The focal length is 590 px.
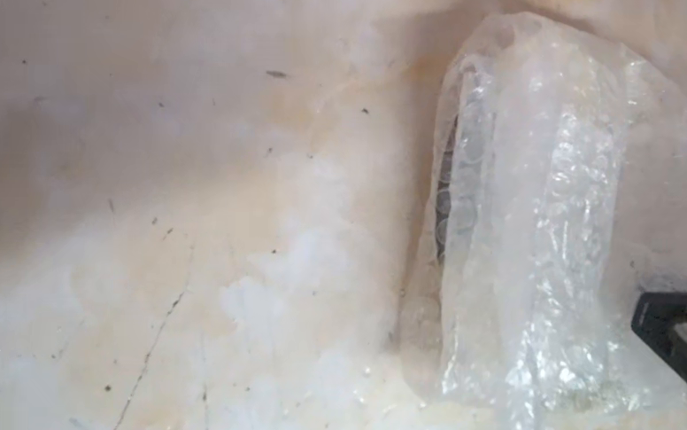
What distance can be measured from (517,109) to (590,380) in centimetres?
10.3

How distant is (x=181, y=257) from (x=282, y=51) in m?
0.070

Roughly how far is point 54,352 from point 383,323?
0.330 ft

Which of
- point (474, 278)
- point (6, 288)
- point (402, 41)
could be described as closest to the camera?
point (6, 288)

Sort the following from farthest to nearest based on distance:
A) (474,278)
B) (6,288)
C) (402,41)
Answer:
1. (402,41)
2. (474,278)
3. (6,288)

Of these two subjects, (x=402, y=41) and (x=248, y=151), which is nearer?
(x=248, y=151)

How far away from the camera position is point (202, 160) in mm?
190

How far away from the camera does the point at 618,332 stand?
22.6 cm

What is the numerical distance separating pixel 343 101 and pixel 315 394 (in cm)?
9.3

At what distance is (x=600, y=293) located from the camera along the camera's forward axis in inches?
8.66

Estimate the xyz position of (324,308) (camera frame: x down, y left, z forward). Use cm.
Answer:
(2.9, 0.5, 20.7)

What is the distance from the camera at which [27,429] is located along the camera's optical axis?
0.564ft

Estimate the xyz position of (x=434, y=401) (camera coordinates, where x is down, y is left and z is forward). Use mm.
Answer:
(64, -35, 225)

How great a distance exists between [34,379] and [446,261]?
11.8 cm

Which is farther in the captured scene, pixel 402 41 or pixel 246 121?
pixel 402 41

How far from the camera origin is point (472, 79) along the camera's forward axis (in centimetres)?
19.1

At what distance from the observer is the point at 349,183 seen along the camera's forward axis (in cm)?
21.2

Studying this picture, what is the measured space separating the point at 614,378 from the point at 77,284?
0.623 feet

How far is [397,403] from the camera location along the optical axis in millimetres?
220

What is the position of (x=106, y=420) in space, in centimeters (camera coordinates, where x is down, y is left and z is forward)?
(5.2, 6.3, 18.0)

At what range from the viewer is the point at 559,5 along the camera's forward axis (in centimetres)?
25.9

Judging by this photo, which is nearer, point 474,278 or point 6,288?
point 6,288

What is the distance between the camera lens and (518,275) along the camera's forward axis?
0.650 ft
